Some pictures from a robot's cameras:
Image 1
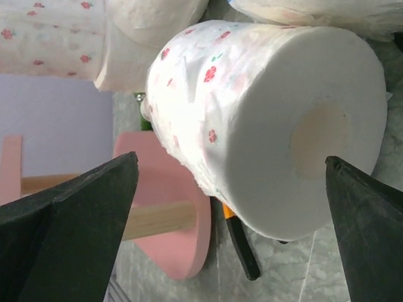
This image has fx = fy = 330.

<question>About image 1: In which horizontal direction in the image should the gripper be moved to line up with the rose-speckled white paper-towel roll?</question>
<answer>Left</answer>
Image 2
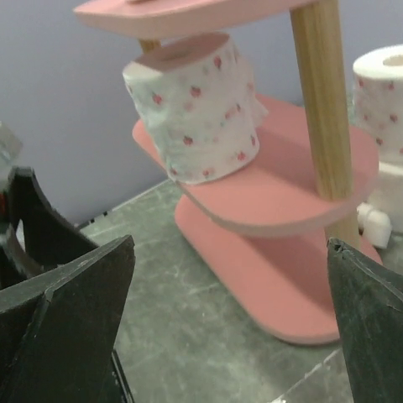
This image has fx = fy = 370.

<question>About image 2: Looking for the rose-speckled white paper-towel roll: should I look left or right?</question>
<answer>Right</answer>
